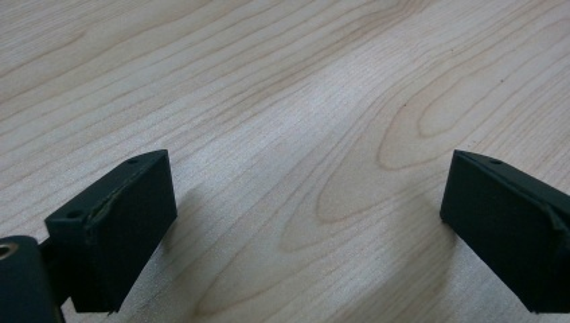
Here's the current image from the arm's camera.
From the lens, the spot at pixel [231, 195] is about 10.0cm away.
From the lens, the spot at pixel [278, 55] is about 12.7cm away.
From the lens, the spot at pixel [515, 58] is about 13.1cm away.
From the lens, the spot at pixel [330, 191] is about 10.0cm away.
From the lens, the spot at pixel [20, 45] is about 13.0cm away.
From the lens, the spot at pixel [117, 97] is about 11.8cm away.
